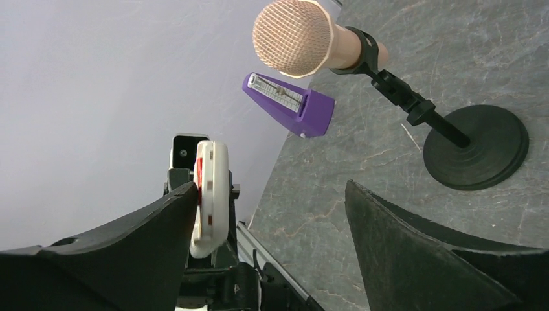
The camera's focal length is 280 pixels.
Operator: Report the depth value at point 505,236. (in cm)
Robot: approx. 29.8 centimetres
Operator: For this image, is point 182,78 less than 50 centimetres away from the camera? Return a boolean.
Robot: false
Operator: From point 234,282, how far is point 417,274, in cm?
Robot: approx. 40.1 centimetres
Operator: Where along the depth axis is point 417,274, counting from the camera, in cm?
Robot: approx. 7.5 centimetres
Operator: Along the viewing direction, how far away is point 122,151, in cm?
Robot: approx. 64.2 centimetres
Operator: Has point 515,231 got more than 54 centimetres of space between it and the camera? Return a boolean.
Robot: false
